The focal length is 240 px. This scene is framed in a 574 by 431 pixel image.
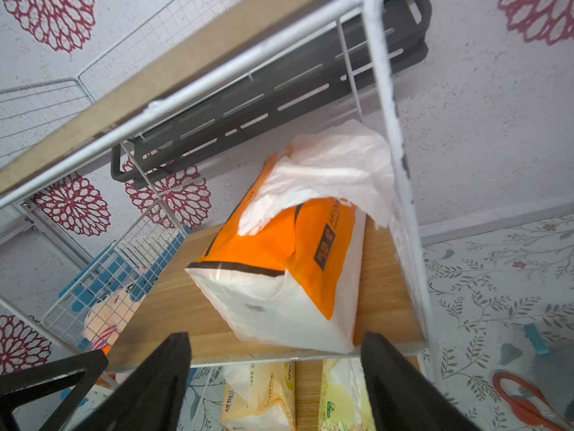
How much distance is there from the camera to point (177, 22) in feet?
1.190

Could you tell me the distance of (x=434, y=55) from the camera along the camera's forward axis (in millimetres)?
372

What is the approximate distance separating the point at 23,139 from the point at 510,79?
92.8 cm

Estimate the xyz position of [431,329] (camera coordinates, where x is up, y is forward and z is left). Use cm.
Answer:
(-5.5, 12.9, -7.4)

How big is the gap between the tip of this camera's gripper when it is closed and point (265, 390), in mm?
303

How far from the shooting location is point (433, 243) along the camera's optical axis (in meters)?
0.499

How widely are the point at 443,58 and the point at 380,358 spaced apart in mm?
442

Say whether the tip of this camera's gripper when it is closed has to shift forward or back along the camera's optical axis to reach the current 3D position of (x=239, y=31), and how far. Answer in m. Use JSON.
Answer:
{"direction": "back", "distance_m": 0.029}

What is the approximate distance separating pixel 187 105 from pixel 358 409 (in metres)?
0.341

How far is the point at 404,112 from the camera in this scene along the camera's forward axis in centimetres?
42.1

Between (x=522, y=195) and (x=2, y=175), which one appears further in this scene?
(x=522, y=195)

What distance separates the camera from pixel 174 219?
1.792ft

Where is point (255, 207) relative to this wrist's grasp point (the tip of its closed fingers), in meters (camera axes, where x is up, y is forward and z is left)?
(0.054, 0.059, 0.016)

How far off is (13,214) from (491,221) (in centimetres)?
109.1

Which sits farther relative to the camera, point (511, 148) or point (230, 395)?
point (511, 148)

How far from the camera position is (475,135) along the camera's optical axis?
0.429 metres

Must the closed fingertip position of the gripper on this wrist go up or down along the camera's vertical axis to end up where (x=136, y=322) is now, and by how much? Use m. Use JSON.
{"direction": "down", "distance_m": 0.066}

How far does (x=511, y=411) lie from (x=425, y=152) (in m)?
0.354

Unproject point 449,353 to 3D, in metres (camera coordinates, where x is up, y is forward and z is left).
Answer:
(-0.179, 0.351, -0.225)

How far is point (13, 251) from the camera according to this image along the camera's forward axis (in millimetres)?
559

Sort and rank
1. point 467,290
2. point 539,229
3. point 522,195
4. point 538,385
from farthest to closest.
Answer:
point 522,195, point 539,229, point 467,290, point 538,385

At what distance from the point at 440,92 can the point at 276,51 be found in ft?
1.438

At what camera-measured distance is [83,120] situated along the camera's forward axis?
0.291 ft

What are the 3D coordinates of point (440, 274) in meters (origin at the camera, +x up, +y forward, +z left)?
(-0.096, 0.441, -0.269)

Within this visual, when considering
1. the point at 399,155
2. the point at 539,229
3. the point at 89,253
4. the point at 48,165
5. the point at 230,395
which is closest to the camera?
the point at 399,155

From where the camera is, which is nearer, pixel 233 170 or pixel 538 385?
pixel 538 385

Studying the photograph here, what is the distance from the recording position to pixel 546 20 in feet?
1.118
